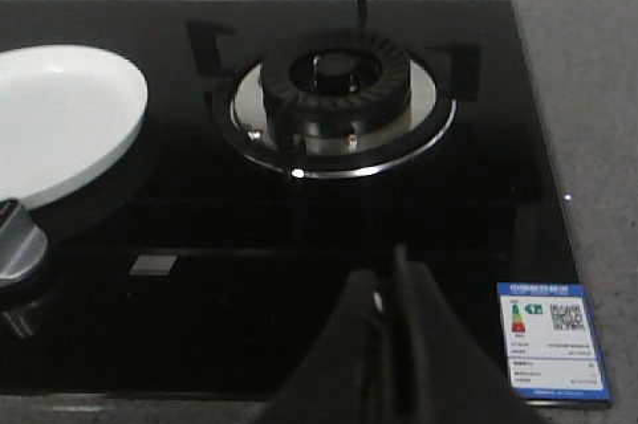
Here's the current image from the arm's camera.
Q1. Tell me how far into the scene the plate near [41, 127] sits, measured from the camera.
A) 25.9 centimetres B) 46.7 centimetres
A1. B

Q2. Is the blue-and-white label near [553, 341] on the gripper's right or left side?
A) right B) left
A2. A

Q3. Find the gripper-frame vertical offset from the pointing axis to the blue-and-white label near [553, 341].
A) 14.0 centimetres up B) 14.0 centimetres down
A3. B

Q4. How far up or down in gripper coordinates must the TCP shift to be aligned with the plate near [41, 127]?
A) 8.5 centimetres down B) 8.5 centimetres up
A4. A

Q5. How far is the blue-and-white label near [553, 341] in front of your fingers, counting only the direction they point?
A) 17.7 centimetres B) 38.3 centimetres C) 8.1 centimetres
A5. A

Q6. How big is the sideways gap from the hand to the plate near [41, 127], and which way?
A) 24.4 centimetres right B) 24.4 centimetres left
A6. B

